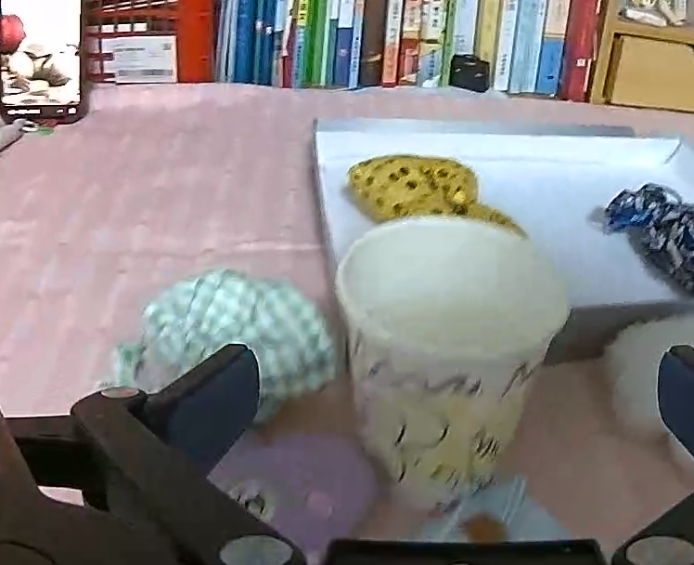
The camera depth at the yellow sequin bow at x=412, y=184 is 37.5 centimeters.
A straight line from the point at x=33, y=197 to the checked green ball at x=226, y=315 would be 24.1 centimeters long.
Between the purple plush at x=302, y=474 and the red crate at x=153, y=8, the one that comes first in depth is the purple plush.
In camera coordinates, the checked green ball at x=226, y=315 has a depth of 24.5 centimeters.
The white tray at x=515, y=149 and the purple plush at x=302, y=474 are 33.7 centimeters apart.
Of the point at x=218, y=105 and the white tray at x=515, y=149, the shallower in depth is the white tray at x=515, y=149.
The distance between the lens and the phone at x=40, y=23 is 49.1 centimeters.
